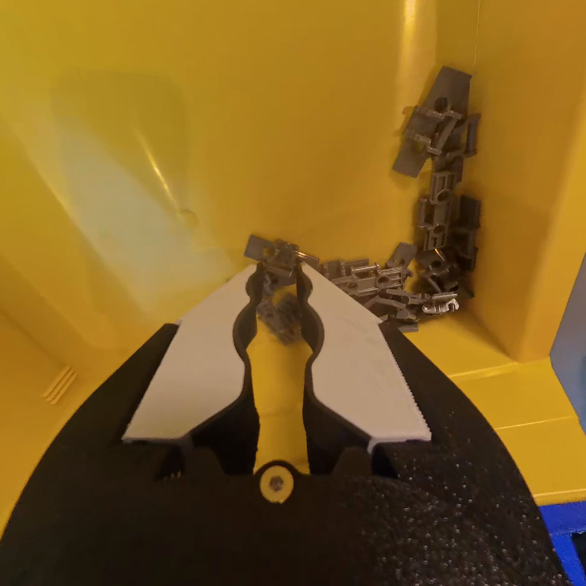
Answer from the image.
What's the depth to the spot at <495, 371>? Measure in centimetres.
14.7
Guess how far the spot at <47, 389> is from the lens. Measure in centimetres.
18.3
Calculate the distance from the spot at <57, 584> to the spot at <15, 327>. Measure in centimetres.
19.3
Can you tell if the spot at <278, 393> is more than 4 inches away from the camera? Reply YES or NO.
YES
